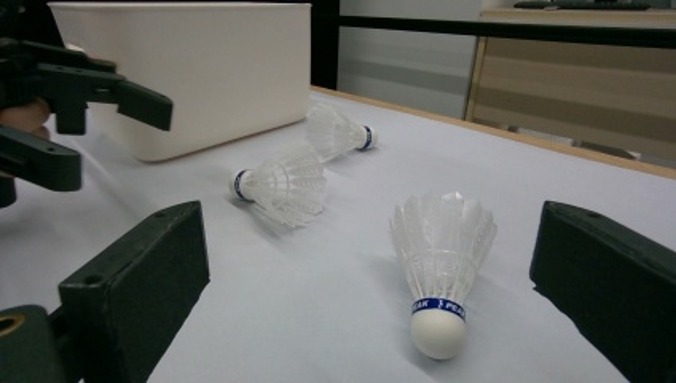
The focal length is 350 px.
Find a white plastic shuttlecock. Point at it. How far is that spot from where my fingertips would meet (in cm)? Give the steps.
Where the fingertips would meet: pixel (364, 211), depth ≈ 11.2 cm
White plastic shuttlecock: pixel (442, 225), depth ≈ 18.6 cm
Forward = object depth - fingertip depth = 18.6 - 11.2 = 7.4 cm
Right of the fingertips ≈ 4.8 cm
Down from the fingertips ≈ 1.2 cm
Total distance = √(forward² + right² + down²) = √(7.4² + 4.8² + 1.2²) = 8.9 cm
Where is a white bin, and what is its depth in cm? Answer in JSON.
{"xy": [217, 53], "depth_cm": 35.5}
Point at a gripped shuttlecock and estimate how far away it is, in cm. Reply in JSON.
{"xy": [337, 136], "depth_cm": 35.7}
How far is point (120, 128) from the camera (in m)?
0.349
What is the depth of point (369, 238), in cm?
25.1
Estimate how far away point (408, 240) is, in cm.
19.2
